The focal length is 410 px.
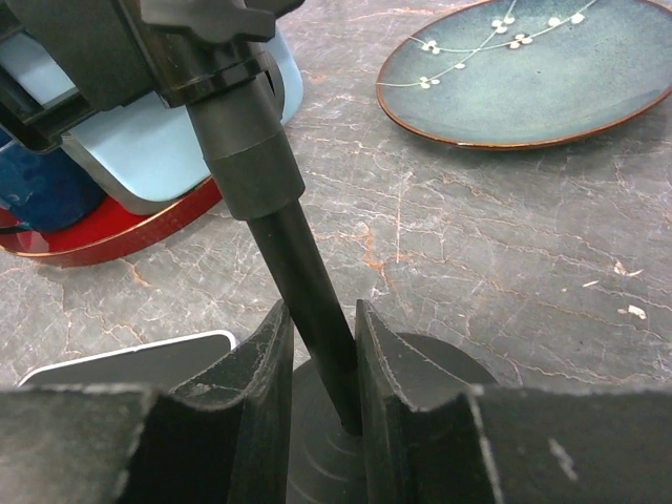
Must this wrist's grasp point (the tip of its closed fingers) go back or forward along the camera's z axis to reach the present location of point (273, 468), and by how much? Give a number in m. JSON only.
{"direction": "back", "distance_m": 0.063}

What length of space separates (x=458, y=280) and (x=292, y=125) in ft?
0.75

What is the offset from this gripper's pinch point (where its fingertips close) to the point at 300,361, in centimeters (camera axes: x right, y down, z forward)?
(-1.6, 3.9, 7.6)

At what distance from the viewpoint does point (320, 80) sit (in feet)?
1.39

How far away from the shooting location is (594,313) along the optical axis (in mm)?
199

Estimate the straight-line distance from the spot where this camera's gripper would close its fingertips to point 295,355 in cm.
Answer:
9.0

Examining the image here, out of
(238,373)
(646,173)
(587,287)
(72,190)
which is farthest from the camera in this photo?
(72,190)

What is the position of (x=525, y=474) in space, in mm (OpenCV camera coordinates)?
(14, 16, 30)

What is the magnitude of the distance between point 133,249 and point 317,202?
0.497 ft

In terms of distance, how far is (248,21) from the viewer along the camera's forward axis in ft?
0.28

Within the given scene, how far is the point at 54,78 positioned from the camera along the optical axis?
0.365 feet

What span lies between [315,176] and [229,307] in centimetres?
12.4

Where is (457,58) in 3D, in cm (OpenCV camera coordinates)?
(10.8, -17.1, 35.7)

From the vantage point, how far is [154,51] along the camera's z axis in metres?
0.09

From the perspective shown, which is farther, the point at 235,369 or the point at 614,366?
the point at 614,366

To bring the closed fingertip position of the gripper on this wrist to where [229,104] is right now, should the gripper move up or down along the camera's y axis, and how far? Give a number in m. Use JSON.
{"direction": "up", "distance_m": 0.053}

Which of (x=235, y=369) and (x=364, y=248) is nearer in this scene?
(x=235, y=369)

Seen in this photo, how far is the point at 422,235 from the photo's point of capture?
0.850 feet

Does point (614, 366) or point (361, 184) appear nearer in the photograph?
point (614, 366)

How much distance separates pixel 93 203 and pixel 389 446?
39.1 centimetres

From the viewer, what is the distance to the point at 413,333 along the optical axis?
219 mm

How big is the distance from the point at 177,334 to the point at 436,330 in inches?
6.35

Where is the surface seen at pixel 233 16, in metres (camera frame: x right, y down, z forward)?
(-0.020, -0.048, 0.083)

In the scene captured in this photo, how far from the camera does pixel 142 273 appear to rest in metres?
0.31

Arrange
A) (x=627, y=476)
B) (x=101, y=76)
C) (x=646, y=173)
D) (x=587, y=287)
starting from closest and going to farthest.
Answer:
(x=627, y=476) → (x=101, y=76) → (x=587, y=287) → (x=646, y=173)

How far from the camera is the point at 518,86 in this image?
312 millimetres

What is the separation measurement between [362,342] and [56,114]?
109 mm
